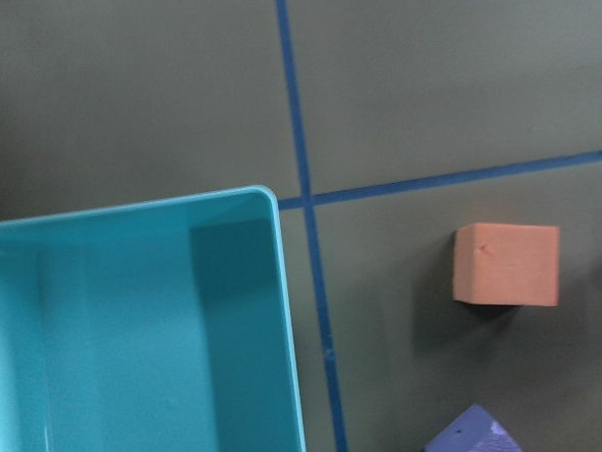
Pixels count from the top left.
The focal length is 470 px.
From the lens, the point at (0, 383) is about 39.2 cm away.
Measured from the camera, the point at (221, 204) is 36.0 cm away.
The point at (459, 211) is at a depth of 42.4 cm.
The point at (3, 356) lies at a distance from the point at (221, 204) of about 22.9 cm.
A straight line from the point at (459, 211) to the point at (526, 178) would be 6.8 cm long.
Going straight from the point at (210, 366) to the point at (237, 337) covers 3.4 cm.
